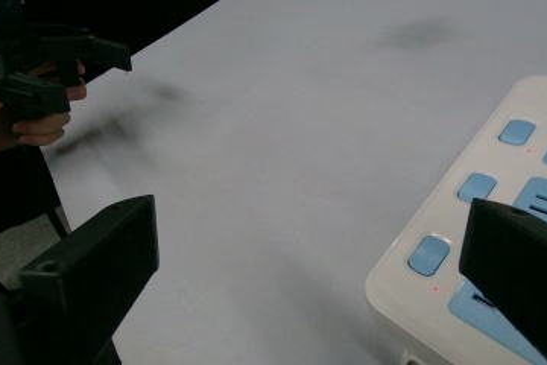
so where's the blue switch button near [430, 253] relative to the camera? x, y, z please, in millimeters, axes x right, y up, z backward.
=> (66, -29, -138)
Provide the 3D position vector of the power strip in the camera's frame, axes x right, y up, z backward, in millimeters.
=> (115, 8, -150)
